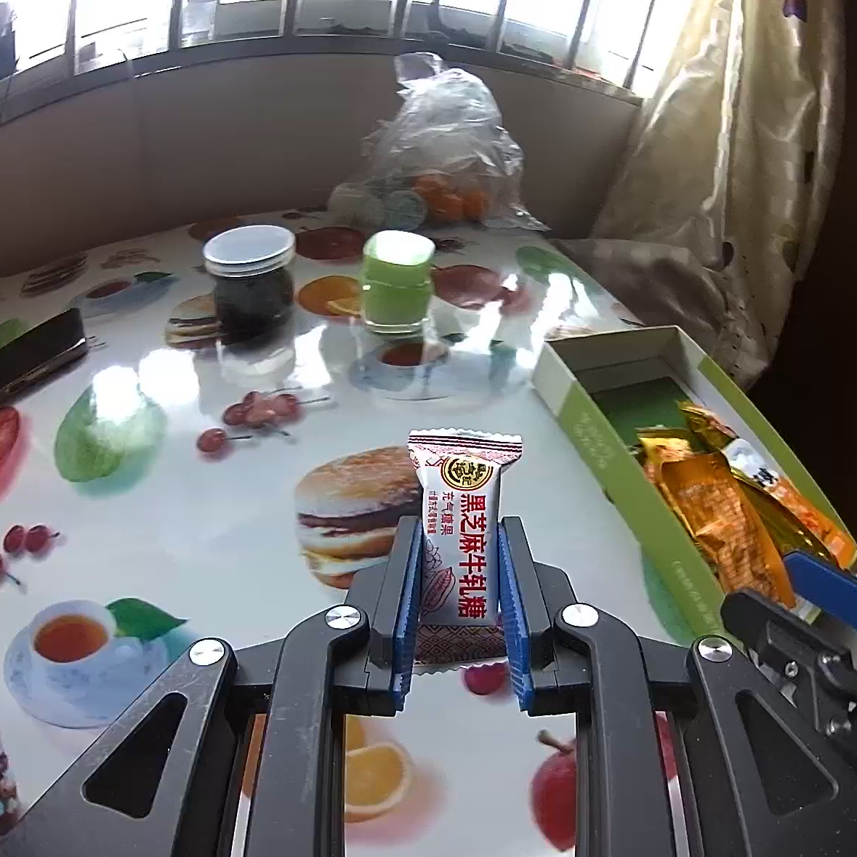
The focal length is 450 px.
**Can the hand, opened 100 mm, get around the green-lidded jar at (395,265)? Return a boolean.**
True

**what depth is the plastic bag at (443,163) at
[mm]**
413

**In this picture, how far from the camera is the green-lidded jar at (395,265), in mm?**
289

